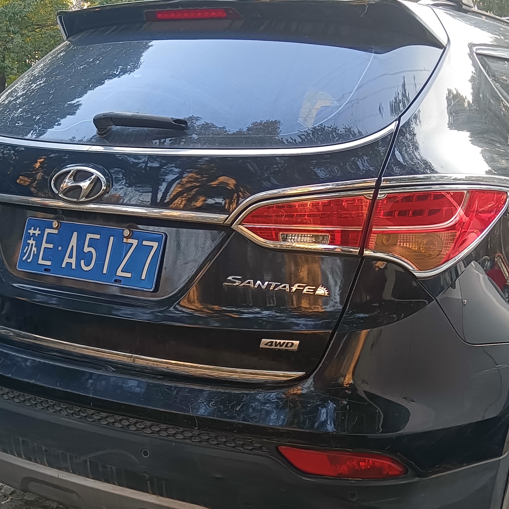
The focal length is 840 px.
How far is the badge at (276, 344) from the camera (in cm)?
176.8
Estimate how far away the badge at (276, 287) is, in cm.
177.7
